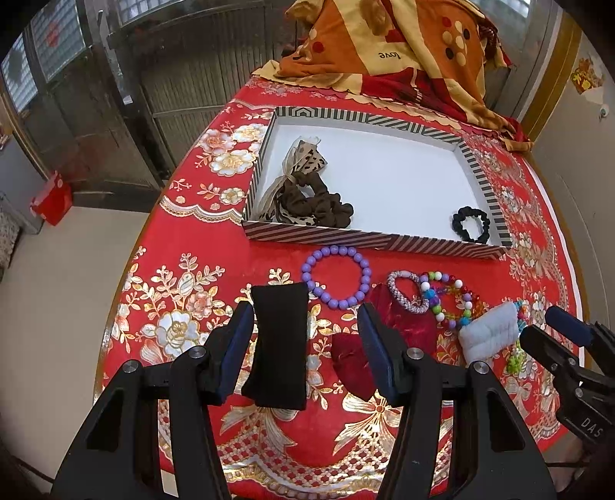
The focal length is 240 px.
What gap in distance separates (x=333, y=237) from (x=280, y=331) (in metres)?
0.10

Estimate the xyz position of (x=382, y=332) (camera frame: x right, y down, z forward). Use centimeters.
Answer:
(3.3, 3.4, 9.1)

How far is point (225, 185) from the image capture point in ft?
0.95

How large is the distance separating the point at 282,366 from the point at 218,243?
0.15 meters

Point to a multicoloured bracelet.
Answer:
(457, 284)

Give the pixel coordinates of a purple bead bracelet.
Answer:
[363,275]

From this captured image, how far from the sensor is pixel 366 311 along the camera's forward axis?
10.9 cm

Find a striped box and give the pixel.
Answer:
(368, 240)

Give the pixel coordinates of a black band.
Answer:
(278, 346)

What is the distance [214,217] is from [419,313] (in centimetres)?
24.3

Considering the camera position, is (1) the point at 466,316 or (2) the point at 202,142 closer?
(1) the point at 466,316

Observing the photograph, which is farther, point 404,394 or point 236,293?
point 236,293

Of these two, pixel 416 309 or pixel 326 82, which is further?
pixel 326 82

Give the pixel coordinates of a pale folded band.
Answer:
(488,334)

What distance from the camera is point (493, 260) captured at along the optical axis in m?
0.25

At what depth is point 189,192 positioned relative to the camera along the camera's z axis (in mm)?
277

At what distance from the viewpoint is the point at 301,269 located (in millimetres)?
231

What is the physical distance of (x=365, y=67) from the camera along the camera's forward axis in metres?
0.43

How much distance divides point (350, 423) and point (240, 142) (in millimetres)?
389

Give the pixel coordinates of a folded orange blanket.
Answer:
(384,50)

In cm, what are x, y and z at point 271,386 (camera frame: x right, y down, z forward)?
(-2.5, 10.5, 16.2)

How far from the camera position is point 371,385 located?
0.579 ft

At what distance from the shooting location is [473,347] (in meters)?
0.18
